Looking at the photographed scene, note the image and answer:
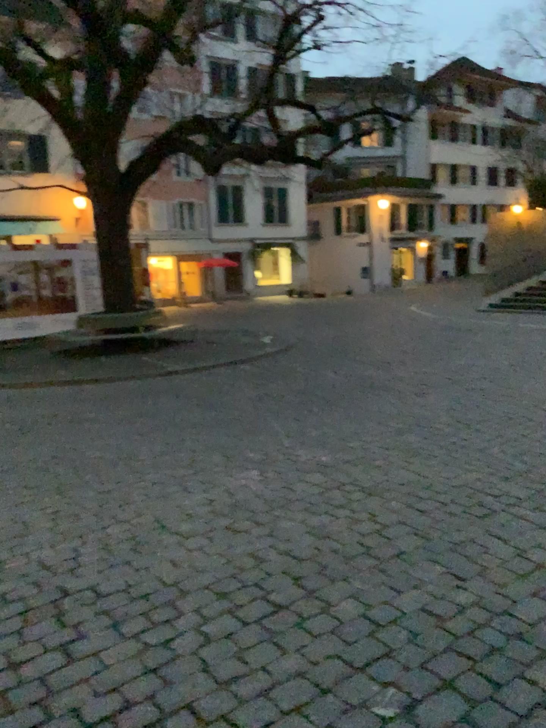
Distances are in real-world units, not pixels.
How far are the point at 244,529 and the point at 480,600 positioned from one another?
1.30 metres

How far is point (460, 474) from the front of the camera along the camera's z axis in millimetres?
3971

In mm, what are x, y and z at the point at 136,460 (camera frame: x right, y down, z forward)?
(-1055, 816, 4738)

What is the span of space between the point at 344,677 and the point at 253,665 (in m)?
0.32

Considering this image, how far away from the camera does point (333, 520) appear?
3354mm

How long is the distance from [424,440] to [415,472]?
0.77 meters

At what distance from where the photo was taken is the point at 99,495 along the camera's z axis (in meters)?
3.99

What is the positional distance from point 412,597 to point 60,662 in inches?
55.0

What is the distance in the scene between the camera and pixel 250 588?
2.65 metres

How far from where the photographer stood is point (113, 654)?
7.41 feet

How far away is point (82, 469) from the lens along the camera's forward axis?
4586mm

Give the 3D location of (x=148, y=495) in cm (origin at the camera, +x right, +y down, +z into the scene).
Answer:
(-80, 90, 394)

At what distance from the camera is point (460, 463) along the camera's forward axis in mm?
4199

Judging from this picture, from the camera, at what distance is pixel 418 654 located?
2.15 m

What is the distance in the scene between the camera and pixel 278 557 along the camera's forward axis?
294cm

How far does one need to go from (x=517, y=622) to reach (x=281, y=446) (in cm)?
276

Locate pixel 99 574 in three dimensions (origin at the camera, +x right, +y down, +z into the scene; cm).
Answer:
(-82, 104, 288)
